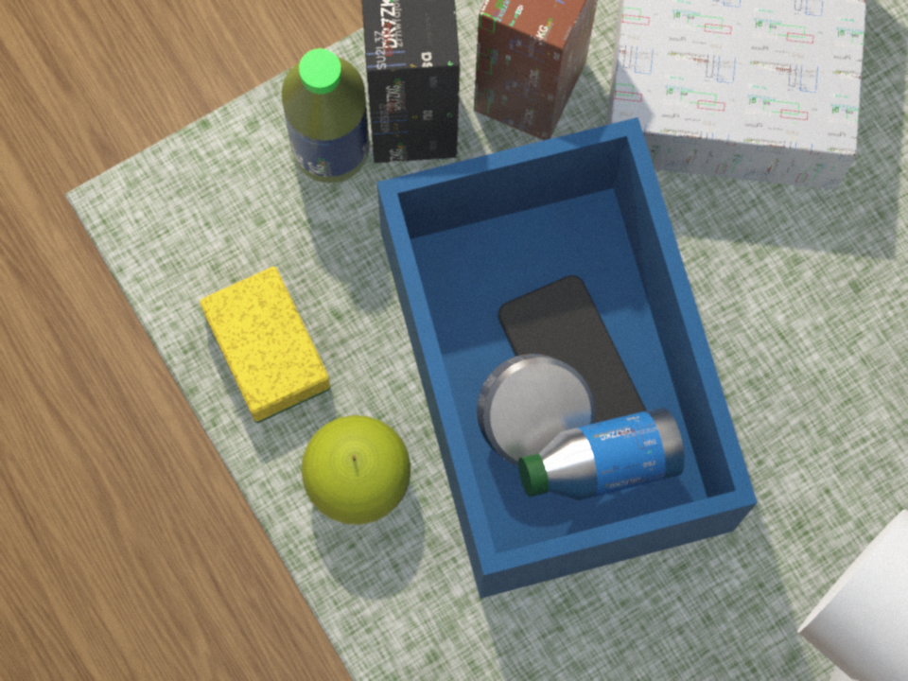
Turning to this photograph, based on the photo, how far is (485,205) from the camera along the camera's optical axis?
158.4 cm

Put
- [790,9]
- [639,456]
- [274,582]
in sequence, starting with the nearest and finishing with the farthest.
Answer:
[639,456]
[790,9]
[274,582]

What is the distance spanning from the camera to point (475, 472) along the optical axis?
1566mm

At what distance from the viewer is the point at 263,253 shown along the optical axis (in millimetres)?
1613

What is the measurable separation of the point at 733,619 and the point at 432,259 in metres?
0.362

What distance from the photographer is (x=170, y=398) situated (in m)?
2.326

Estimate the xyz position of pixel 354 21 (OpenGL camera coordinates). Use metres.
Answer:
(-0.119, 0.382, -2.449)

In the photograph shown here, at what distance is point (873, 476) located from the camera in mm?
1572

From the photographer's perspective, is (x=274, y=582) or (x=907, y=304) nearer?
(x=907, y=304)

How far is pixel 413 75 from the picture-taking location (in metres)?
1.462

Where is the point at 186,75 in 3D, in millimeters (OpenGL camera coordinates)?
(-317, 315, -2429)

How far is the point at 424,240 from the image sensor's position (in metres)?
1.614

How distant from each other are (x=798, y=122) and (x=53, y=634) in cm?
110.4

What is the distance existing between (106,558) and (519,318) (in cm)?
85.6

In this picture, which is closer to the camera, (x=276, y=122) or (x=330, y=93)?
(x=330, y=93)

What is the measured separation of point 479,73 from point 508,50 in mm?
69

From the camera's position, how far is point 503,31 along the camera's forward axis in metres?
1.473
